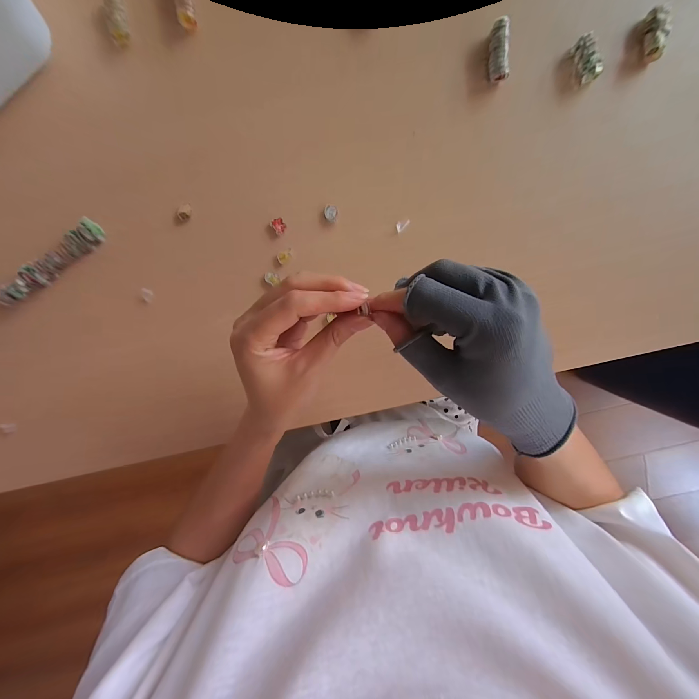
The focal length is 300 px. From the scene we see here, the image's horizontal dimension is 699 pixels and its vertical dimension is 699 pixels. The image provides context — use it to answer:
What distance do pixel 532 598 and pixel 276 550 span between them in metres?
0.162

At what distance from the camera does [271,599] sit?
0.625ft

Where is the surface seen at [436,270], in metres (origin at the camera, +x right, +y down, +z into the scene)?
(0.051, -0.046, 0.177)

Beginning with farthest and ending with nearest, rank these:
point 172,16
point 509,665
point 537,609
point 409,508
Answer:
point 172,16, point 409,508, point 537,609, point 509,665

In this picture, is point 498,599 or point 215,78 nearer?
point 498,599

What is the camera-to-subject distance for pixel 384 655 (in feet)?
0.519

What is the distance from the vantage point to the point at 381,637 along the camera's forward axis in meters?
0.162

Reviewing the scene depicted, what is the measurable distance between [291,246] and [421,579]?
0.902ft

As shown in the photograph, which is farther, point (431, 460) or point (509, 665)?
point (431, 460)

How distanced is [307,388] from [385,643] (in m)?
0.146

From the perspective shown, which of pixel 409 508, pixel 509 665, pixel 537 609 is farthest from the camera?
pixel 409 508

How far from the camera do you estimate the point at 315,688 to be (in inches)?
5.80

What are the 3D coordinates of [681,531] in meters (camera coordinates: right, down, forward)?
(1.344, 0.738, 1.227)

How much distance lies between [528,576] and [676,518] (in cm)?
168.5

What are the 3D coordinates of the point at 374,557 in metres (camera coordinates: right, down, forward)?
(0.017, 0.136, 0.198)

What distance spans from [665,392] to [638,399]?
5.28 inches

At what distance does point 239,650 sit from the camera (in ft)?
0.557

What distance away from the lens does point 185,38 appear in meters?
0.263

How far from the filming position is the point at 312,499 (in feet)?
0.823

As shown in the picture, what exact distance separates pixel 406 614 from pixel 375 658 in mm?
25

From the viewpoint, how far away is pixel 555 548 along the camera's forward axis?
0.642 ft

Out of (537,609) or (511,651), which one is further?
(537,609)

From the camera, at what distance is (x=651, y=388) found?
0.710 m
